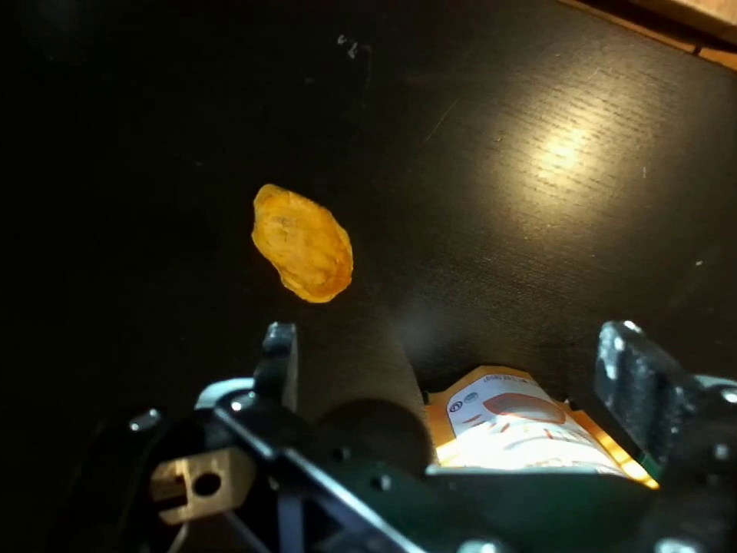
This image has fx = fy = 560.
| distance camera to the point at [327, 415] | 18 in |
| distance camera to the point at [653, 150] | 17 in |
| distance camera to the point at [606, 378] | 6 in |
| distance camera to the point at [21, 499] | 18 in |
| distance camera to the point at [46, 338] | 17 in |
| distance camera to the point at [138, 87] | 15 in |
